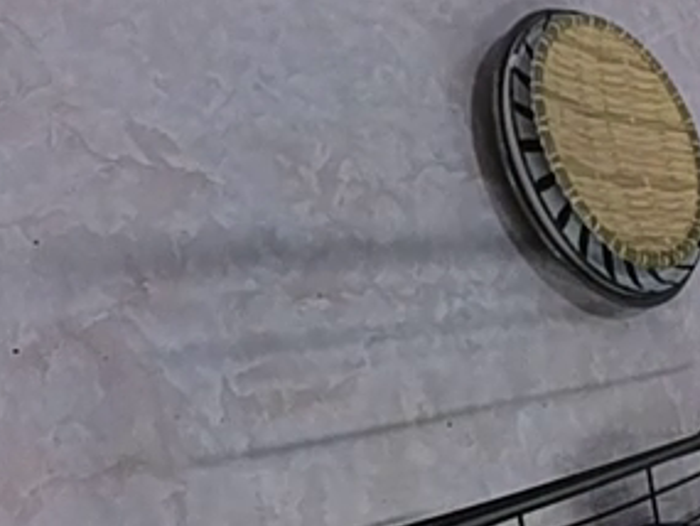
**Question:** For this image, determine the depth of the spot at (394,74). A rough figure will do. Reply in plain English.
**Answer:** Along the camera's viewing axis, the spot at (394,74) is 49 centimetres out.

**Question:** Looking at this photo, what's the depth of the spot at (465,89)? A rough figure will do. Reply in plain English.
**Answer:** The image puts the spot at (465,89) at a depth of 52 centimetres.

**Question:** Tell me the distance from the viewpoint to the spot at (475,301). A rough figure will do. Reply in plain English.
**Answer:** In camera coordinates, the spot at (475,301) has a depth of 48 centimetres.

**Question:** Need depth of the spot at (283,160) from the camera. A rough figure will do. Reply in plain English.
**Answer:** The range from the camera to the spot at (283,160) is 43 centimetres.

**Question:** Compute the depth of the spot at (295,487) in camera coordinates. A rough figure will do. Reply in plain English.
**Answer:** The spot at (295,487) sits 39 centimetres from the camera.

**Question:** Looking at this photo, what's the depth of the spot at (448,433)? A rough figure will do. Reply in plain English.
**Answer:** The camera sees the spot at (448,433) at a depth of 44 centimetres.

